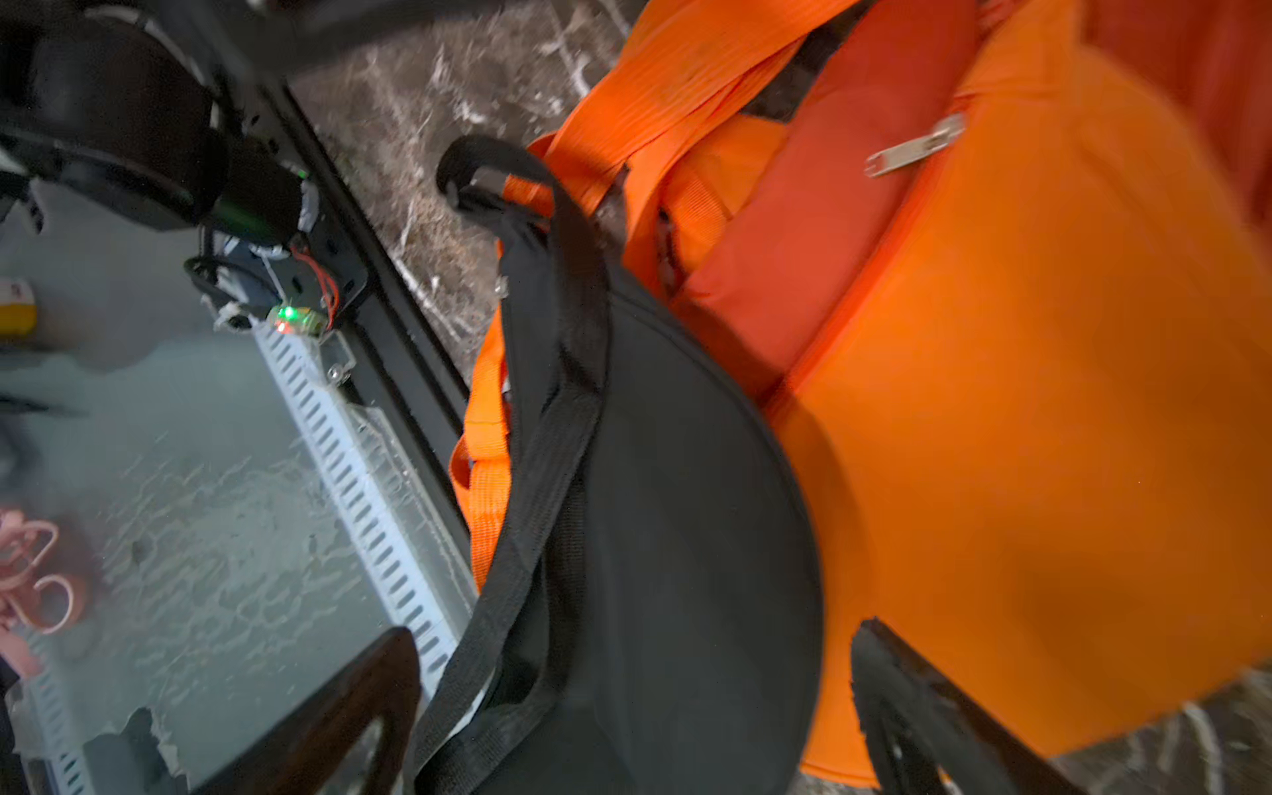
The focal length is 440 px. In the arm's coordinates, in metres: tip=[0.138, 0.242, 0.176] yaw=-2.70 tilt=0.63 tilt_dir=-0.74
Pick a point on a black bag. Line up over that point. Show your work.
Black bag: pixel (642, 641)
Going straight down, the gripper lands at: (693, 557)
Offset right in the image ≈ -0.023 m
Offset up in the image ≈ -0.035 m
Image right, in the arm's axes = (cos(yaw), sin(yaw)) = (cos(-2.70), sin(-2.70)) = (-0.904, -0.427)
Image up, in the arm's axes = (-sin(yaw), cos(yaw)) = (0.427, -0.904)
Move = offset right × image right + offset up × image up = -0.023 × (-0.904, -0.427) + (-0.035) × (0.427, -0.904) = (0.006, 0.041) m
Goal = tip + move = (0.138, 0.242) + (0.006, 0.041) = (0.144, 0.283) m
Length of the move = √(0.006² + 0.041²) = 0.041 m
Lined up before moving (within 0.02 m)? 0.041 ≥ 0.02, so no
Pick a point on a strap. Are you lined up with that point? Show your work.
Strap: pixel (545, 481)
Going straight down, the gripper lands at: (693, 557)
Offset right in the image ≈ -0.068 m
Offset up in the image ≈ 0.025 m
Image right, in the arm's axes = (cos(yaw), sin(yaw)) = (cos(-2.70), sin(-2.70)) = (-0.904, -0.427)
Image up, in the arm's axes = (-sin(yaw), cos(yaw)) = (0.427, -0.904)
Move = offset right × image right + offset up × image up = -0.068 × (-0.904, -0.427) + 0.025 × (0.427, -0.904) = (0.072, 0.006) m
Goal = tip + move = (0.138, 0.242) + (0.072, 0.006) = (0.210, 0.248) m
Length of the move = √(0.072² + 0.006²) = 0.072 m
Lined up (within 0.02 m)? 0.072 ≥ 0.02, so no
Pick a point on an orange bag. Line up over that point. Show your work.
Orange bag: pixel (1022, 409)
Going straight down, the gripper lands at: (693, 557)
Offset right in the image ≈ 0.119 m
Offset up in the image ≈ 0.055 m
Image right, in the arm's axes = (cos(yaw), sin(yaw)) = (cos(-2.70), sin(-2.70)) = (-0.904, -0.427)
Image up, in the arm's axes = (-sin(yaw), cos(yaw)) = (0.427, -0.904)
Move = offset right × image right + offset up × image up = 0.119 × (-0.904, -0.427) + 0.055 × (0.427, -0.904) = (-0.084, -0.101) m
Goal = tip + move = (0.138, 0.242) + (-0.084, -0.101) = (0.054, 0.141) m
Length of the move = √((-0.084)² + (-0.101)²) = 0.131 m
Lined up before moving (within 0.02 m)? 0.131 ≥ 0.02, so no
